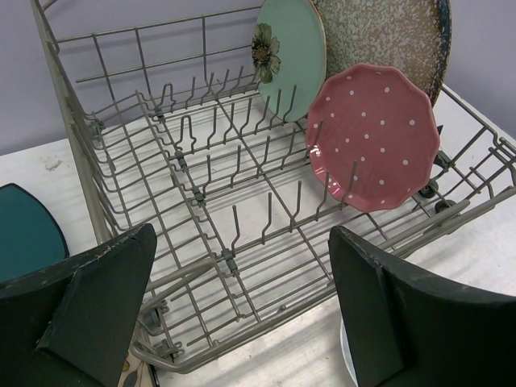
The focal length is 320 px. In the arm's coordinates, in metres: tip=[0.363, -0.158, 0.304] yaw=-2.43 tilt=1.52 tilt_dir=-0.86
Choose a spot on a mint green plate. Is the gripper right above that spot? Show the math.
Mint green plate: at (289, 43)
Going straight down, the gripper lands at: (227, 351)
Gap right in the image ≈ 0.071 m
Gap up in the image ≈ 0.421 m
Image right, in the arm's axes = (cos(yaw), sin(yaw)) = (cos(-2.43), sin(-2.43)) = (-0.757, -0.653)
Image up, in the arm's axes = (-sin(yaw), cos(yaw)) = (0.653, -0.757)
Move = gap right · image right + gap up · image up = 0.071 · (-0.757, -0.653) + 0.421 · (0.653, -0.757) = (0.221, -0.365) m
Target = tip + move = (0.363, -0.158) + (0.221, -0.365) = (0.584, -0.523) m
Length of the move = √(0.221² + (-0.365)²) = 0.427 m
Lined up (within 0.02 m)? 0.427 ≥ 0.02, so no
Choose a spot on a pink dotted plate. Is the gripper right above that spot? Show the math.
Pink dotted plate: at (372, 128)
Going straight down, the gripper lands at: (227, 351)
Gap right in the image ≈ 0.175 m
Gap up in the image ≈ 0.248 m
Image right, in the arm's axes = (cos(yaw), sin(yaw)) = (cos(-2.43), sin(-2.43)) = (-0.757, -0.653)
Image up, in the arm's axes = (-sin(yaw), cos(yaw)) = (0.653, -0.757)
Move = gap right · image right + gap up · image up = 0.175 · (-0.757, -0.653) + 0.248 · (0.653, -0.757) = (0.029, -0.302) m
Target = tip + move = (0.363, -0.158) + (0.029, -0.302) = (0.392, -0.460) m
Length of the move = √(0.029² + (-0.302)²) = 0.303 m
Lined up (within 0.02 m)? 0.303 ≥ 0.02, so no
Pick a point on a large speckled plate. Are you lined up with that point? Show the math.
Large speckled plate: at (401, 34)
Going straight down, the gripper lands at: (227, 351)
Gap right in the image ≈ 0.192 m
Gap up in the image ≈ 0.318 m
Image right, in the arm's axes = (cos(yaw), sin(yaw)) = (cos(-2.43), sin(-2.43)) = (-0.757, -0.653)
Image up, in the arm's axes = (-sin(yaw), cos(yaw)) = (0.653, -0.757)
Move = gap right · image right + gap up · image up = 0.192 · (-0.757, -0.653) + 0.318 · (0.653, -0.757) = (0.062, -0.366) m
Target = tip + move = (0.363, -0.158) + (0.062, -0.366) = (0.425, -0.524) m
Length of the move = √(0.062² + (-0.366)²) = 0.371 m
Lined up (within 0.02 m)? 0.371 ≥ 0.02, so no
